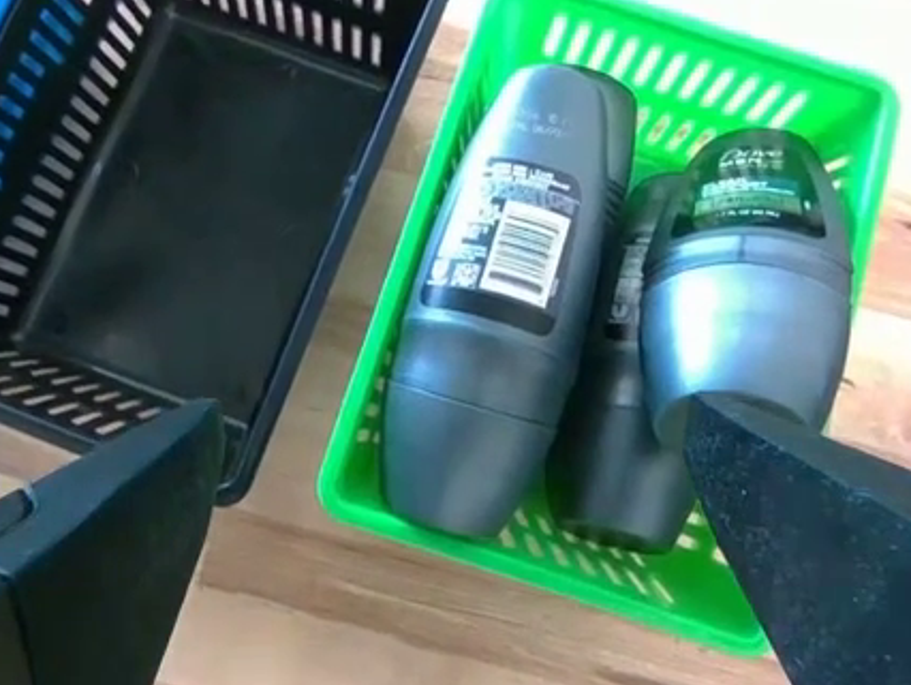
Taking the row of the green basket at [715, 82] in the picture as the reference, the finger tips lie below it.
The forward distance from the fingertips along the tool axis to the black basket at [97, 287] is 0.123m.
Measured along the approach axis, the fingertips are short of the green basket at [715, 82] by 0.117m.
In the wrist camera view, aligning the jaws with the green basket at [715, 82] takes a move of 0.079m right and 0.050m up.
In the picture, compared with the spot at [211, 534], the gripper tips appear higher.
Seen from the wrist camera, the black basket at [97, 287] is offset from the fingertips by 0.114m left.
